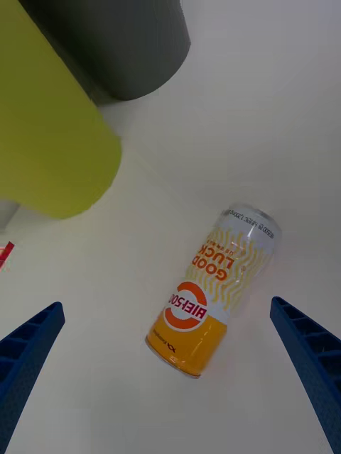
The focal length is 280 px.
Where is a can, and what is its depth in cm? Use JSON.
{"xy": [212, 288], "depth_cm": 20.7}
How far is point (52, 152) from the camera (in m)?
0.287
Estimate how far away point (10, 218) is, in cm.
45.0
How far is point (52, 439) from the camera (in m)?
0.269
